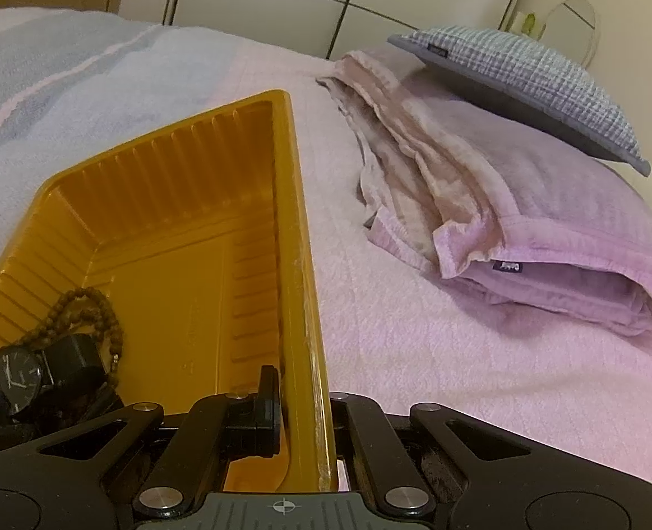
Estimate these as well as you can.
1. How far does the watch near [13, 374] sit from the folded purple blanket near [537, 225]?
roughly 16.4 inches
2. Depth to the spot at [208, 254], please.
roughly 9.9 inches
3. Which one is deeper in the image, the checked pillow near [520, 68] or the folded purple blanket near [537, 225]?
the checked pillow
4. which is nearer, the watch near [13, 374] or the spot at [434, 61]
the watch near [13, 374]
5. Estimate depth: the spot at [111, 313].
roughly 9.4 inches
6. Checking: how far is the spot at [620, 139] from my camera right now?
roughly 18.2 inches
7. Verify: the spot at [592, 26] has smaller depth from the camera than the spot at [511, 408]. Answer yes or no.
no
